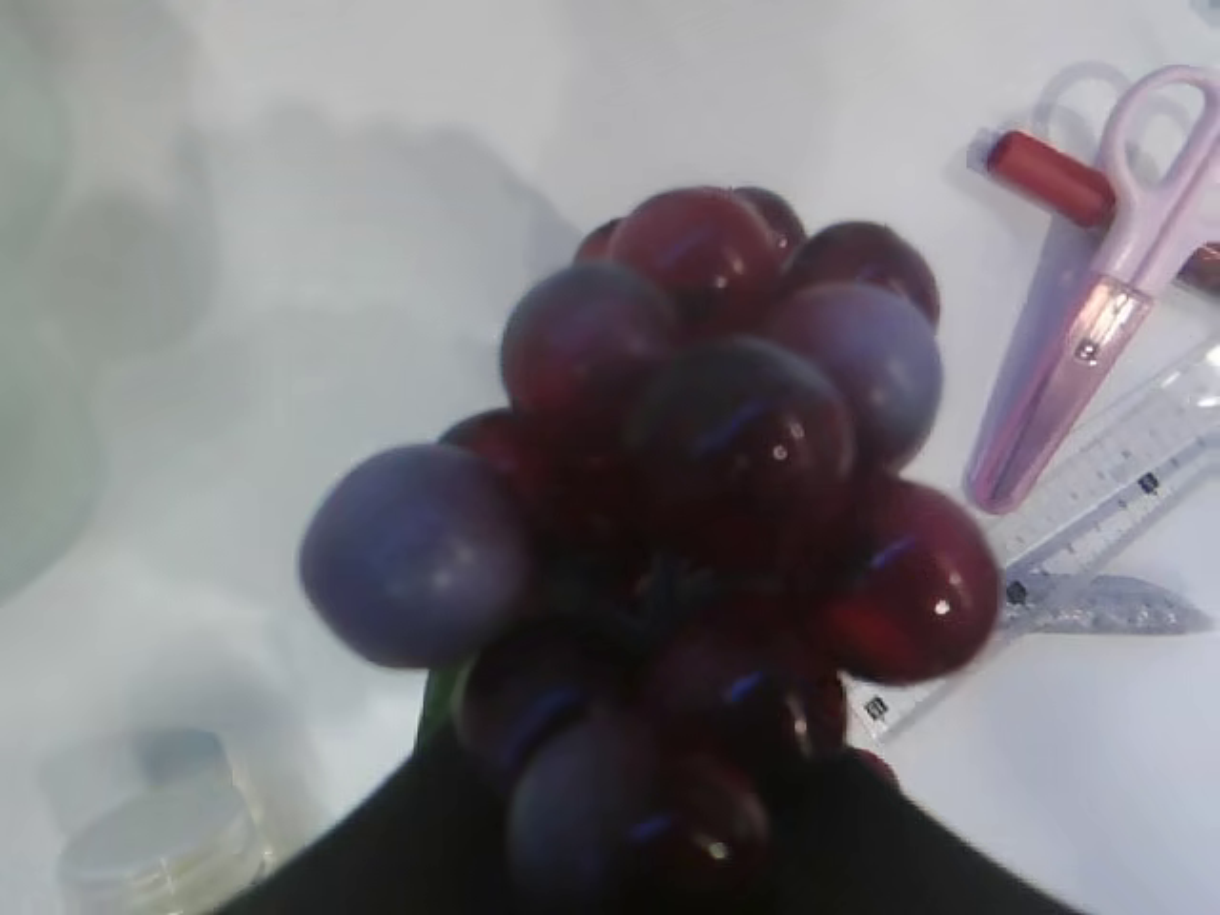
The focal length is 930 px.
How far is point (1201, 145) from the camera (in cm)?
23.9
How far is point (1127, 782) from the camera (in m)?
0.28
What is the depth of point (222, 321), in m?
0.23
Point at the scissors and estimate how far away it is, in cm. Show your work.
Pixel: (1163, 220)
Edges: (1055, 453), (1206, 69)
Apparent span = √((1206 - 1055)² + (453 - 69)²) = 413 px
Actual span ≈ 10.3 cm
Depth = focal length · actual span / apparent span = 930 · 10.3 / 413 = 23.2 cm
